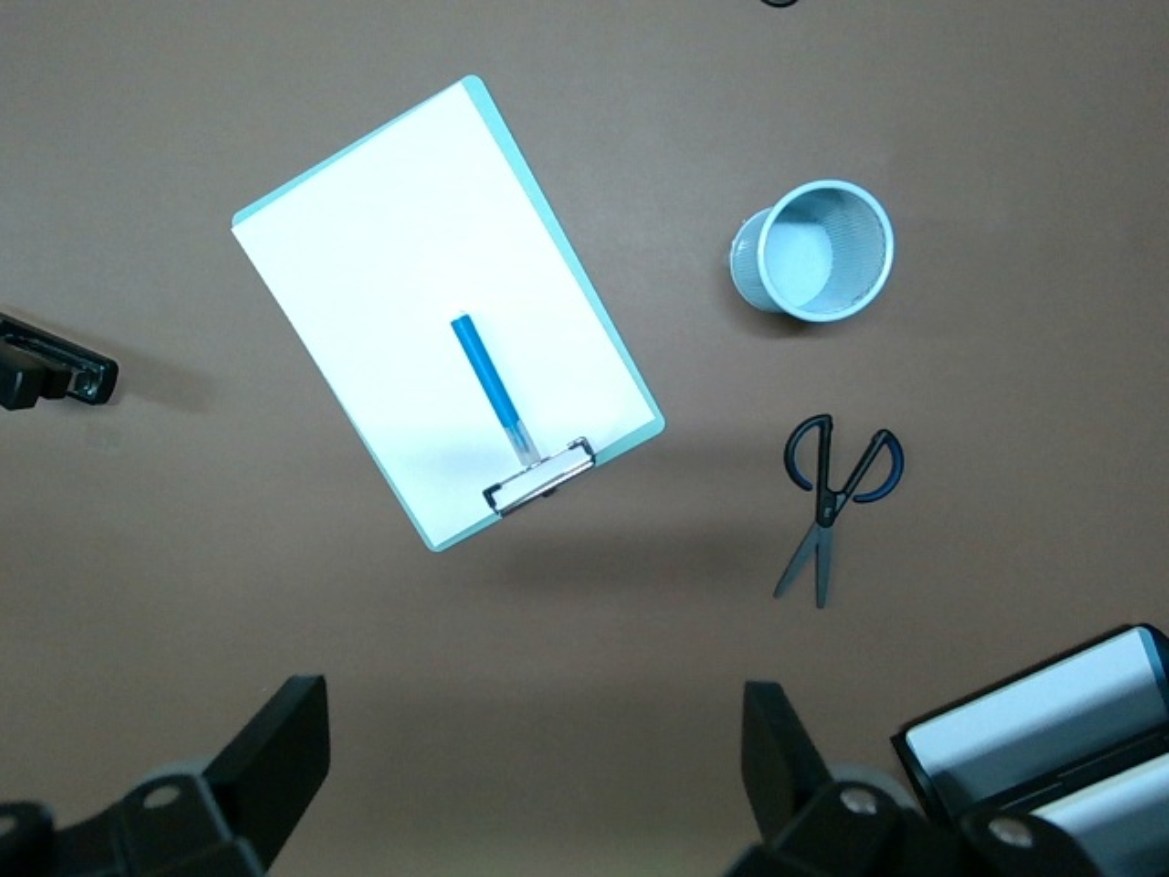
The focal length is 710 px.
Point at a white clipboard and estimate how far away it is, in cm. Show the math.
Pixel: (402, 258)
Edges: (350, 144), (541, 492)
Span in the image = √((541 - 350)² + (492 - 144)²) = 397 px
Real span ≈ 30.7 cm
Distance from the camera = focal length · real span / span in the image = 710 · 30.7 / 397 = 54.9 cm
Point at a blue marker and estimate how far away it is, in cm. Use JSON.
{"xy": [492, 388], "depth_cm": 55.5}
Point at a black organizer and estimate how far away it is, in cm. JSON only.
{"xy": [1060, 729], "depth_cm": 59.3}
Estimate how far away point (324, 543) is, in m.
0.590
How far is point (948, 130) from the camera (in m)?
0.539
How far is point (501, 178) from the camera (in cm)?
54.2
